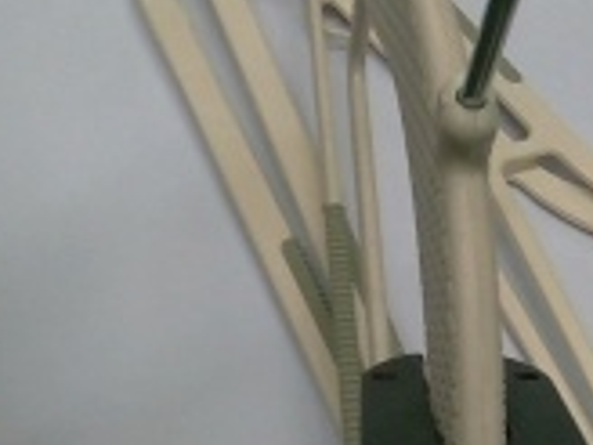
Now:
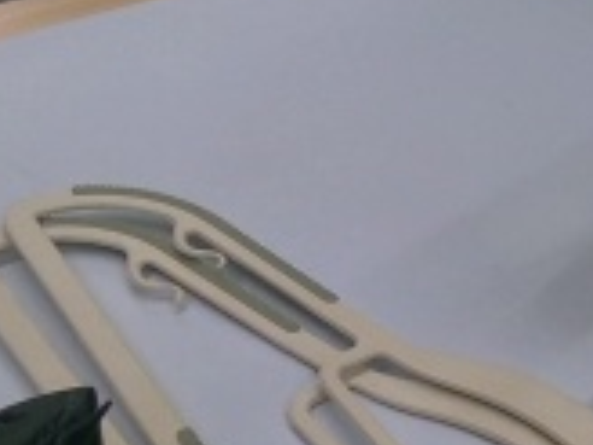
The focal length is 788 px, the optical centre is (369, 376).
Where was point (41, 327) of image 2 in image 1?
[210, 60]
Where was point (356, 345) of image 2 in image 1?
[528, 137]
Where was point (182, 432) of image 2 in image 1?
[330, 207]
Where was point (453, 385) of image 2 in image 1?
out of view
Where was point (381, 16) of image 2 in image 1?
out of view
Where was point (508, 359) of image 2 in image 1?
out of view
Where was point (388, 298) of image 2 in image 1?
[579, 85]
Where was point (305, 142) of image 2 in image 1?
out of view
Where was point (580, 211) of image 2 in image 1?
out of view
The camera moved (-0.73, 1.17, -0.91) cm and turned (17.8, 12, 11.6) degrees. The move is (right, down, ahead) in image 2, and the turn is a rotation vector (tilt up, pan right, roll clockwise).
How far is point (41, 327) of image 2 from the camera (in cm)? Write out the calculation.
In image 1: (210, 60)
Lens distortion: small
Corrected for the turn = (210, 60) rotated by (-17.8, -12, -11.6) degrees = (7, 361)
Disparity in x = 7 - 41 = -34 px
Pixels from centre = 7 - 369 = -362 px
Depth = (focal length × move right - pixels from centre × move ahead) / disparity = (788 × (-0.73) - (-362) × (-0.91)) / (-34) = (-575.24 - 329.42) / (-34) = -904.66 / (-34) = 26.6 cm
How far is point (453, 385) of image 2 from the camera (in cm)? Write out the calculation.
In image 1: out of view, so can't triangulate
Depth ≈ 26.6 cm
